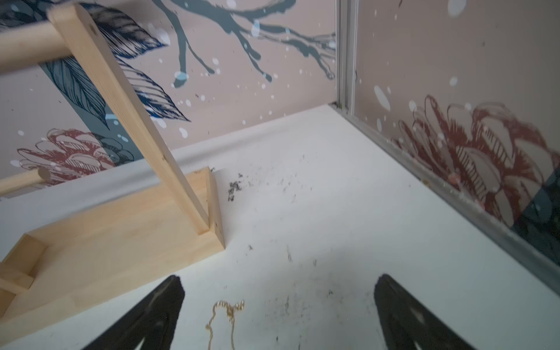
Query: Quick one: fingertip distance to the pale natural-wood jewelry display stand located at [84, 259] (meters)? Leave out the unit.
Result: 0.370
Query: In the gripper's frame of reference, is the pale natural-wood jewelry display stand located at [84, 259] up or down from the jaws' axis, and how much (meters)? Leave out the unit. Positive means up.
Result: -0.158
